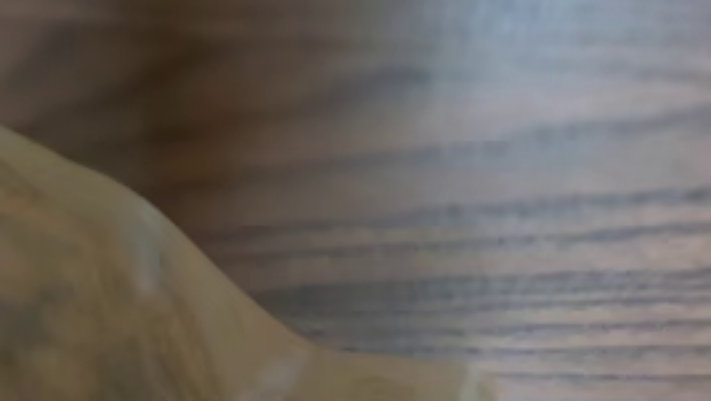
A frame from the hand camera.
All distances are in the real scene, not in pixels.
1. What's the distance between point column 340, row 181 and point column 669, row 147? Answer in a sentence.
I get 78 millimetres.
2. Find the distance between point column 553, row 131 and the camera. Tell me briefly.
Estimated at 214 millimetres.
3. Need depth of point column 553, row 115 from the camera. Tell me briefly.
213 millimetres, roughly.
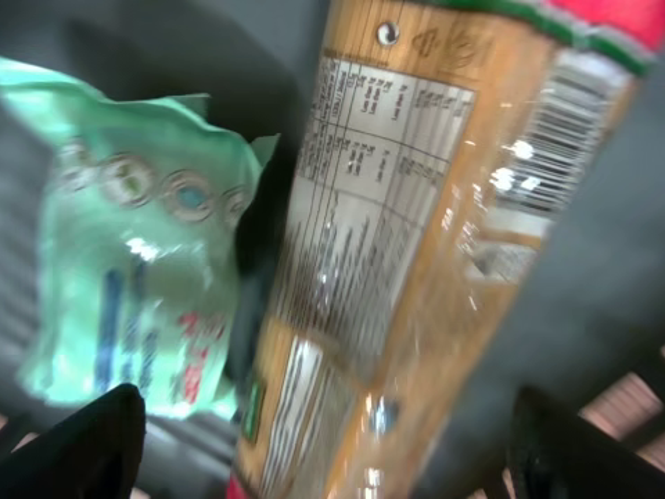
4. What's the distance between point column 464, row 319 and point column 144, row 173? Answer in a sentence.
I get 94 millimetres.
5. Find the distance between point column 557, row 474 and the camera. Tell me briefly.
Estimated at 76 millimetres.
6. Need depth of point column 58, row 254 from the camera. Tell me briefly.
123 millimetres, roughly.
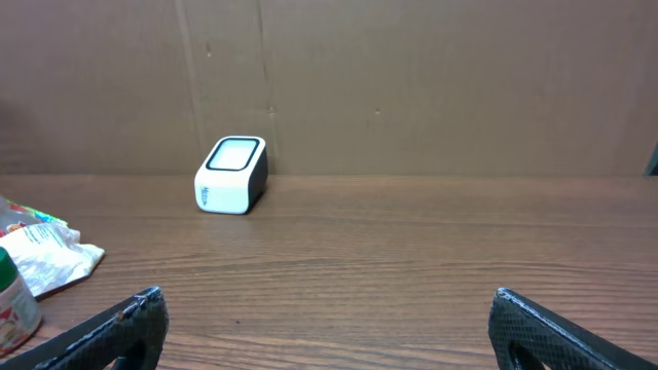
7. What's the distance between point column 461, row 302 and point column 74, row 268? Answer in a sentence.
I get 430 millimetres.
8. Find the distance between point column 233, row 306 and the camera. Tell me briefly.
Estimated at 340 millimetres.
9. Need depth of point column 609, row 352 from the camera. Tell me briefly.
60 millimetres, roughly.
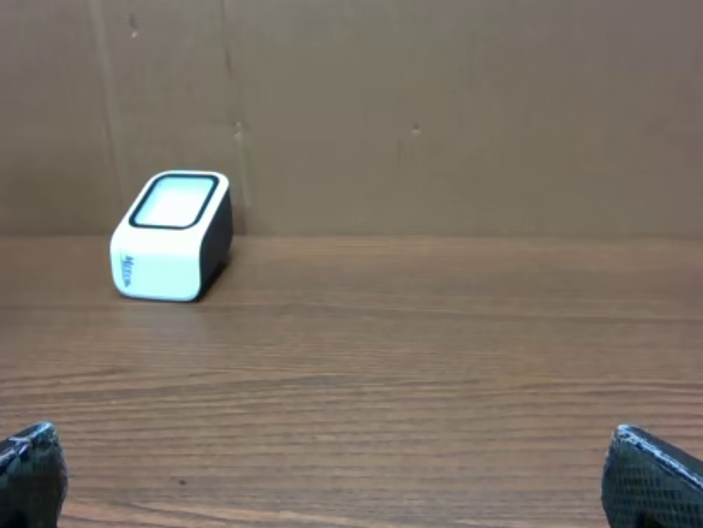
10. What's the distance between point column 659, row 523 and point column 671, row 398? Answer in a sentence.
I get 352 millimetres.
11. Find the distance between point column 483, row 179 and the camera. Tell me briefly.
Estimated at 613 millimetres.
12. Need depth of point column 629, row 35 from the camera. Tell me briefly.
541 millimetres, roughly.
